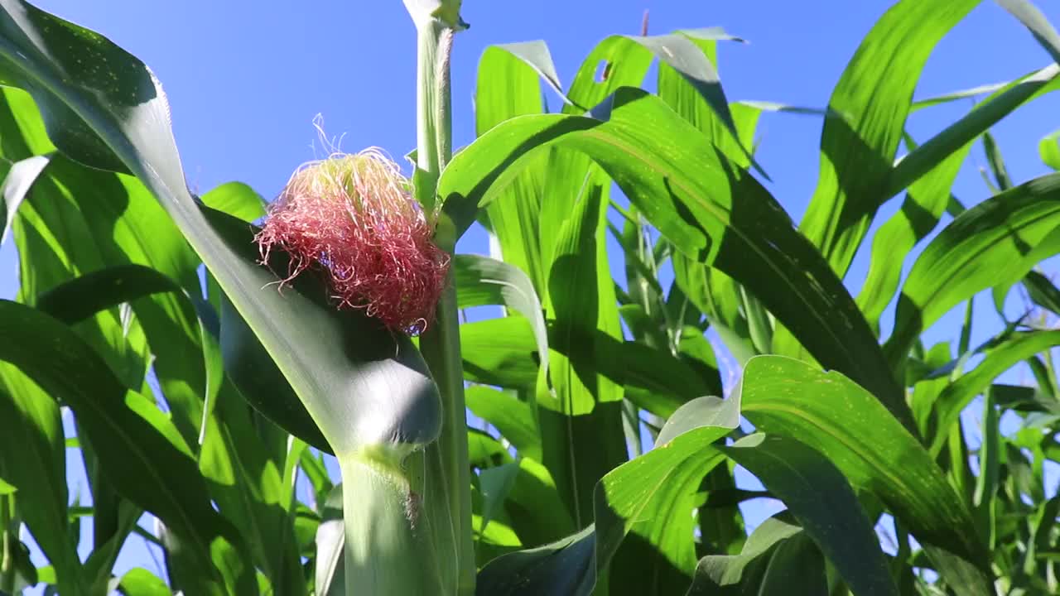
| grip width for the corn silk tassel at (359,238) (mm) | 70 |
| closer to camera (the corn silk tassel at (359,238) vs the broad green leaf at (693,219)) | corn silk tassel |
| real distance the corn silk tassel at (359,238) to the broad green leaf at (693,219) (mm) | 248 |
